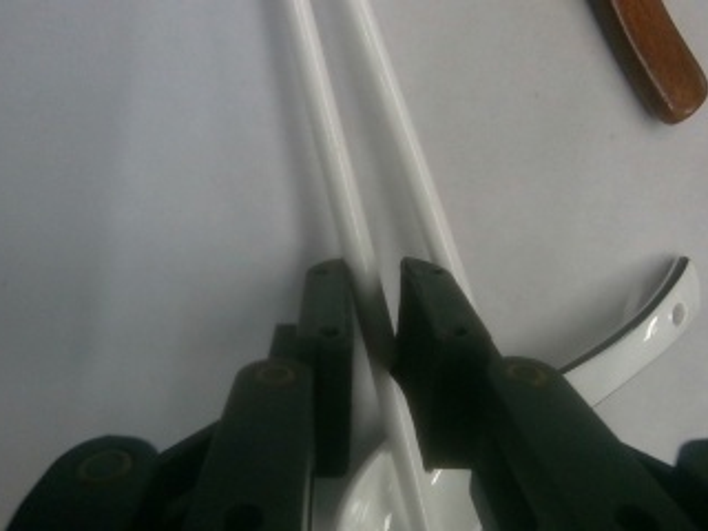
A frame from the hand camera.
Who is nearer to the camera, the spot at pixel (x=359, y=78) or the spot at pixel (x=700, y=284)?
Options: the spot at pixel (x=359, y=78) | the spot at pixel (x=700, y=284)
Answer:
the spot at pixel (x=359, y=78)
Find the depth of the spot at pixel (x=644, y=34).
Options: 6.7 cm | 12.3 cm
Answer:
12.3 cm
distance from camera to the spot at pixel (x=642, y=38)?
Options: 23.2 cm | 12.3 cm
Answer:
12.3 cm
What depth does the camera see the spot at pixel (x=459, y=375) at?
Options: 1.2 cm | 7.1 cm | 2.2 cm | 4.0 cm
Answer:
7.1 cm
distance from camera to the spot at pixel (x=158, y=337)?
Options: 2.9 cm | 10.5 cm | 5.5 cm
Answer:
10.5 cm
